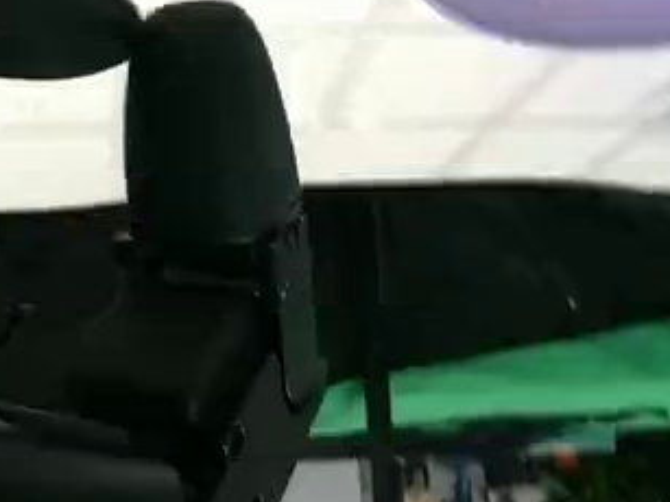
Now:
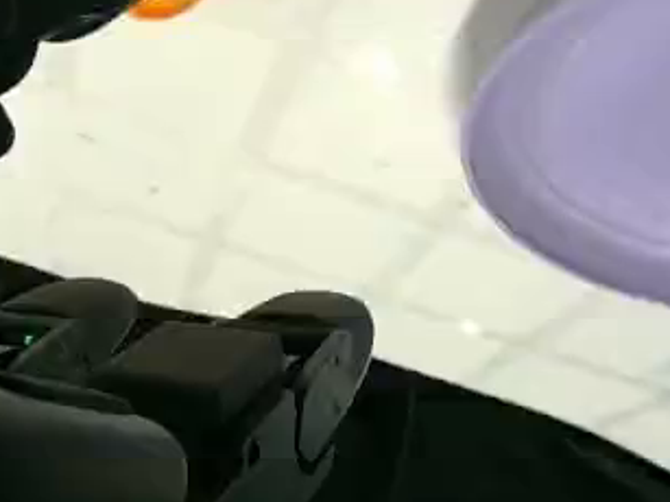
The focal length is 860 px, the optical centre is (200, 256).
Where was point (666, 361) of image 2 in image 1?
[650, 91]
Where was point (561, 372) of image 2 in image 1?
[538, 135]
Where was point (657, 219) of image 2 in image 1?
out of view
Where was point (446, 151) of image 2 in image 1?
out of view
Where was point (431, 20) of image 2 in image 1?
out of view
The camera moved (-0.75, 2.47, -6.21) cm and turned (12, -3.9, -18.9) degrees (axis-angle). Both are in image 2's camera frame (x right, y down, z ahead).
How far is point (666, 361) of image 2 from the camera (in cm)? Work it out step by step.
Match in image 1: (650, 91)
Lens distortion: small
Without the rotation = (650, 91) rotated by (-12, 3.9, 18.9) degrees = (727, 437)
Shift in y = 437 - 361 = 76 px
Pixels from centre = 437 - 256 = 181 px
Depth = (focal length × move down - pixels from centre × move ahead) / shift = (860 × 2.47 - 181 × (-6.21)) / 76 = (2124.2 - (-1124.01)) / 76 = 3248.21 / 76 = 42.7 cm
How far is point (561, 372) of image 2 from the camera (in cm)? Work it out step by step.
Match in image 1: (538, 135)
Lens distortion: small
Without the rotation = (538, 135) rotated by (-12, 3.9, 18.9) degrees = (601, 442)
Shift in y = 442 - 372 = 70 px
Pixels from centre = 442 - 256 = 186 px
Depth = (focal length × move down - pixels from centre × move ahead) / shift = (860 × 2.47 - 186 × (-6.21)) / 70 = (2124.2 - (-1155.06)) / 70 = 3279.26 / 70 = 46.8 cm
